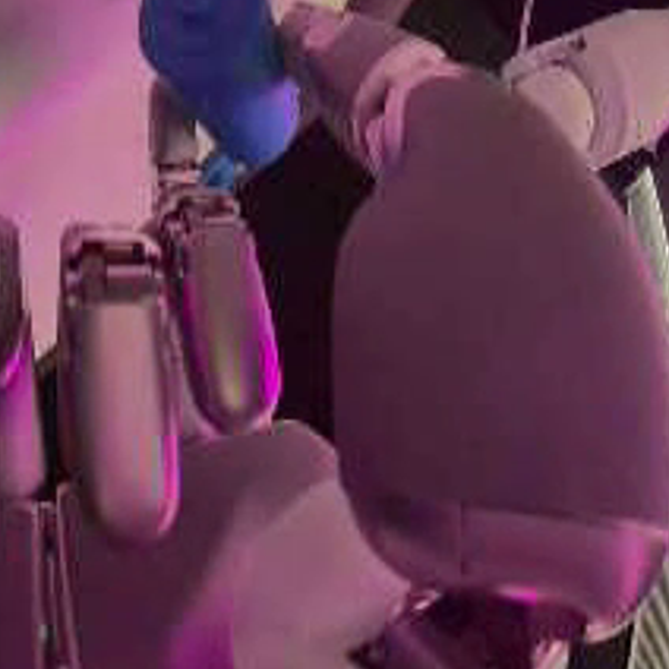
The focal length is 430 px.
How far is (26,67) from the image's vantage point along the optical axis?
3.93 inches

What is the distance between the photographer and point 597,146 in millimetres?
343

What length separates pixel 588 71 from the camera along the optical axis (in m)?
0.32

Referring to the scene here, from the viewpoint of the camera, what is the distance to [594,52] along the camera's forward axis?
31.8 cm

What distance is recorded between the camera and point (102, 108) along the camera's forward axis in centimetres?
15.3

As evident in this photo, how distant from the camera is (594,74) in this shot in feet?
1.05

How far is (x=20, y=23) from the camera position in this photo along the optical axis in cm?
8.5

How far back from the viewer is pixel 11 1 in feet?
0.25
